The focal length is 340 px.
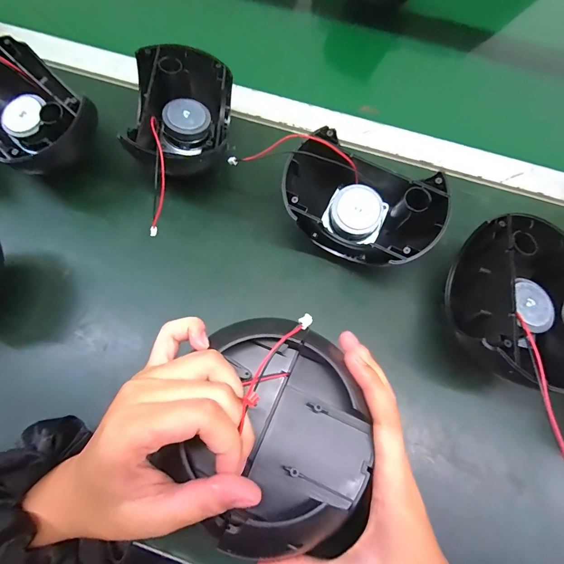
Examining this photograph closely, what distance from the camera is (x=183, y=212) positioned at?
342mm

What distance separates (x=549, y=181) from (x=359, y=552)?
15.89 inches

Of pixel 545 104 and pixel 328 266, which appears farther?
pixel 545 104

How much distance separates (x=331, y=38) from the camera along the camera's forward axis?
0.531 metres

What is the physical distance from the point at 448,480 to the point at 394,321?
0.128 meters

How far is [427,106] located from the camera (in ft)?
2.704

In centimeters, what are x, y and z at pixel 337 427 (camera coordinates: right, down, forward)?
(3.3, 8.7, 20.3)

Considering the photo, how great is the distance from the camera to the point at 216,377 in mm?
182

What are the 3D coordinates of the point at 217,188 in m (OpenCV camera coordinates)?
(-0.067, -0.098, 0.355)

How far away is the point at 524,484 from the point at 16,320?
1.452ft

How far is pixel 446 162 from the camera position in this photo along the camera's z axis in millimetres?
374

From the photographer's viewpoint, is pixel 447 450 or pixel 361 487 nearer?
pixel 361 487

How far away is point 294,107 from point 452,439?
0.375m

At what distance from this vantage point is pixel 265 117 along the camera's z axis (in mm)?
390

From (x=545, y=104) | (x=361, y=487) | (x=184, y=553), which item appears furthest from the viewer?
(x=545, y=104)

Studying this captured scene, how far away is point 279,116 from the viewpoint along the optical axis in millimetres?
392

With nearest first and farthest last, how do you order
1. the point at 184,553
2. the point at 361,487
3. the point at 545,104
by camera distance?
the point at 361,487 < the point at 184,553 < the point at 545,104

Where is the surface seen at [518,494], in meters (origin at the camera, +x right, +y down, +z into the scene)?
(0.182, 0.165, 0.263)

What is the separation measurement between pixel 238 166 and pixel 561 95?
78.6cm

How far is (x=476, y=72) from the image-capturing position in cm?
75.1

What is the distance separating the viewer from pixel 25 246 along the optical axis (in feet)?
1.078

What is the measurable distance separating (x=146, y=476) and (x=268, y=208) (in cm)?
25.4

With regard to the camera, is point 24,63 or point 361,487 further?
point 24,63
